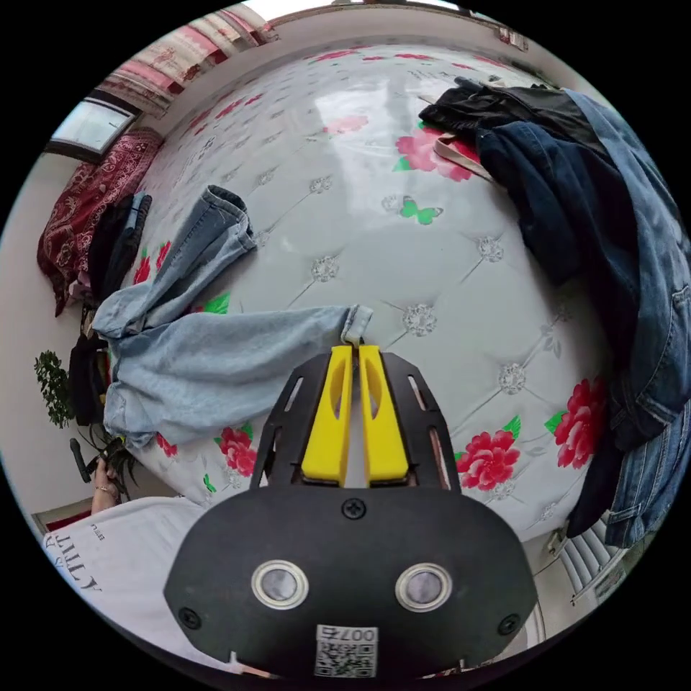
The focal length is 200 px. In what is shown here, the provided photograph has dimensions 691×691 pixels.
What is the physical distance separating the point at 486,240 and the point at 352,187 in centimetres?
20.7

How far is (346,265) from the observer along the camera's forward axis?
0.246 m

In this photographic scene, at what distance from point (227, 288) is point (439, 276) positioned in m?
0.325

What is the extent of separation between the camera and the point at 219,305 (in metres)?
0.302

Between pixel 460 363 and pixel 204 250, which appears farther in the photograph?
pixel 204 250

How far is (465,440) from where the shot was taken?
208 mm

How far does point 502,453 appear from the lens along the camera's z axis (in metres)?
0.195

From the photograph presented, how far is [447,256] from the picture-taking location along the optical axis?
0.215 metres

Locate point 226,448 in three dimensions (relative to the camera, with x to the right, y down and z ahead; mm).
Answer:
(-208, 164, 289)

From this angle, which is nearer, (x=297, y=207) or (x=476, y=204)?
(x=476, y=204)

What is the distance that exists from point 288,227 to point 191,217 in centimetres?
18.6

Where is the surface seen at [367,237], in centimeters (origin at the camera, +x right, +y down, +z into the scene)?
(2.6, -15.1, 24.0)

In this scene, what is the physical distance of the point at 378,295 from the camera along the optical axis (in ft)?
0.775

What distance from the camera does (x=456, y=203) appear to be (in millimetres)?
210

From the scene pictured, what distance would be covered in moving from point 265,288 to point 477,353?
299 millimetres

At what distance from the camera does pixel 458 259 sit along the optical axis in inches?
8.34

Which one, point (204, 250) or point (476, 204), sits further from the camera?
point (204, 250)

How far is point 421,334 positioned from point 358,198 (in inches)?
8.43

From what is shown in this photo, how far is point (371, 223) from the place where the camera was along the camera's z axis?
239mm

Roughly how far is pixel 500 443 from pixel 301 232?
396 mm

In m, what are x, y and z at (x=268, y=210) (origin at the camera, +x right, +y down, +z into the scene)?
(-0.136, -0.243, 0.281)
